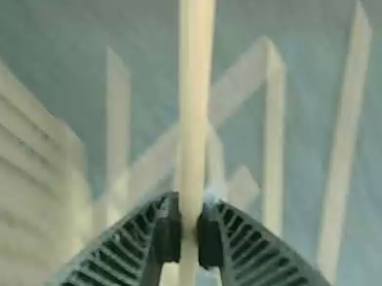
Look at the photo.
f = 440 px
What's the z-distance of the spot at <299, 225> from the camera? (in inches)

Around 12.2 inches.

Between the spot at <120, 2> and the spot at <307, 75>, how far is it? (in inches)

Around 7.7 inches.

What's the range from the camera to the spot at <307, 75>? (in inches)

Around 13.9 inches.

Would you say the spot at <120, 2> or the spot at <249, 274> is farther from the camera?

The spot at <120, 2>.

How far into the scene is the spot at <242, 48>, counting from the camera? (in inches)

Around 14.9 inches.

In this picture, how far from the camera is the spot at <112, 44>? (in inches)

Around 16.0 inches.

